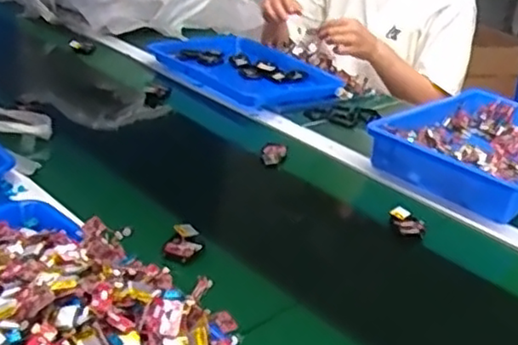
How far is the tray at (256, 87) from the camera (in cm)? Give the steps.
Edges: (159, 40), (320, 103)
Real span ≈ 33.7 cm
Span in pixels = √((320 − 159)² + (103 − 40)²) = 173 px
Focal length ≈ 670 px
Distance = focal length × real span ÷ span in pixels = 670 × 33.7 ÷ 173 = 130.5 cm
